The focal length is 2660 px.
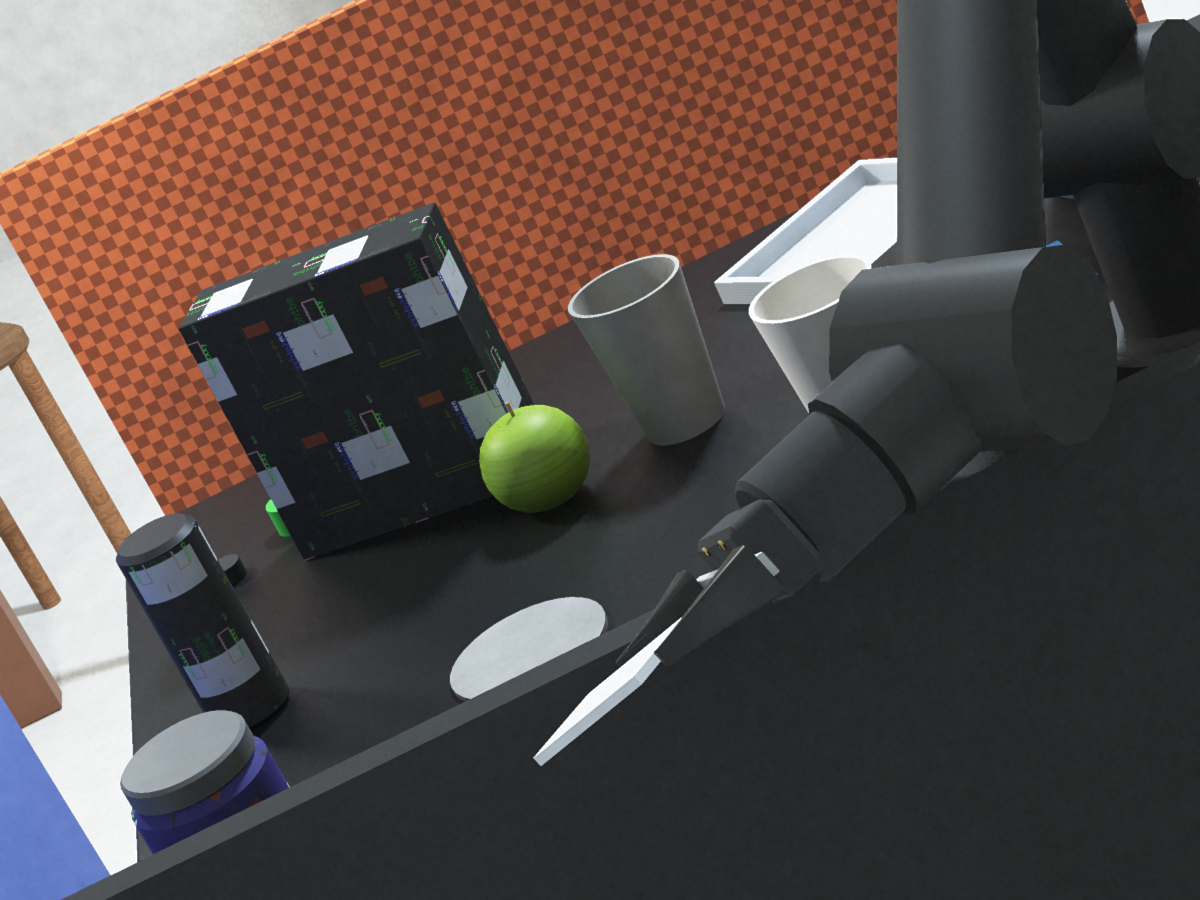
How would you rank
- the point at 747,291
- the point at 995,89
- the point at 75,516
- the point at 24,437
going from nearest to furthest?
the point at 995,89 < the point at 747,291 < the point at 75,516 < the point at 24,437

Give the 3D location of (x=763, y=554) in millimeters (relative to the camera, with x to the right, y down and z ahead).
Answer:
(67, 43, 1085)

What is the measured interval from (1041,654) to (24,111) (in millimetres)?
4292

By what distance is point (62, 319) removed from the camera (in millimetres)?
2234

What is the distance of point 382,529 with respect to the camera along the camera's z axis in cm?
179.0

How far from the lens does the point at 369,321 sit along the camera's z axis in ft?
5.639

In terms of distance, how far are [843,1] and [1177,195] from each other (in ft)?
2.808

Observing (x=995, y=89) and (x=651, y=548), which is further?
(x=651, y=548)

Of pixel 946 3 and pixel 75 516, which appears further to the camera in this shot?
pixel 75 516

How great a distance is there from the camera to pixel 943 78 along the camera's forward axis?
4.024 ft

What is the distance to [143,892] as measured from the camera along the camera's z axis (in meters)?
1.218

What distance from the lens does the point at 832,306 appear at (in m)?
1.547

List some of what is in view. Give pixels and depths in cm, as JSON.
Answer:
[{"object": "tile", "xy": [604, 698], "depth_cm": 110.4}, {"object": "box", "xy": [359, 379], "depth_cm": 173.9}]

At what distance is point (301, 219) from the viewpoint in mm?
2242

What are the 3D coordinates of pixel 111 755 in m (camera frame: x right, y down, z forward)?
(-0.580, 0.363, 3.154)

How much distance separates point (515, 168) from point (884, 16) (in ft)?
1.122

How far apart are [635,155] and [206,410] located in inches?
16.88

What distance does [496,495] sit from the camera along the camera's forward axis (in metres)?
1.699
